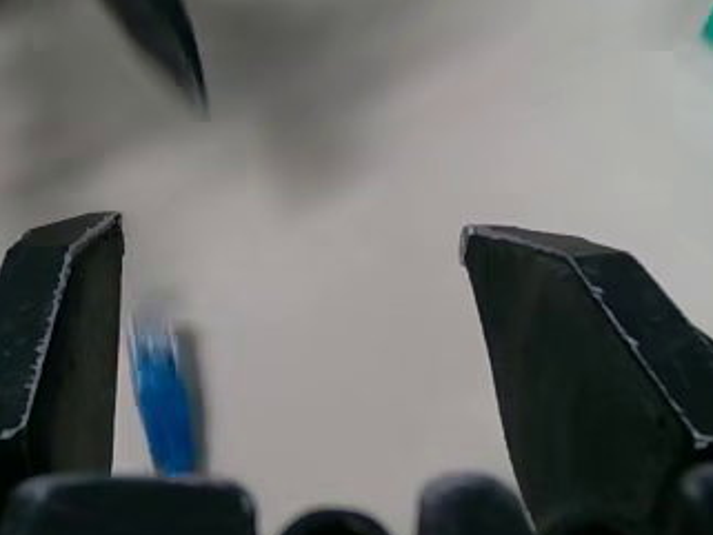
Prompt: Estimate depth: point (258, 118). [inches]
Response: Estimated at 10.1 inches.

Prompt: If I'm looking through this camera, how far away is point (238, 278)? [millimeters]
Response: Roughly 228 millimeters from the viewpoint.

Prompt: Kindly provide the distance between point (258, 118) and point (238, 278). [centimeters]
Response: Around 5.5 centimeters.

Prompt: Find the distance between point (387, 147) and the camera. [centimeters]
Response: I'd say 24.9 centimeters.

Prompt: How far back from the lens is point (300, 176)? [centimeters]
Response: Somewhere near 24.5 centimeters.

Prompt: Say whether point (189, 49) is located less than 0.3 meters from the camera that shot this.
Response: Yep

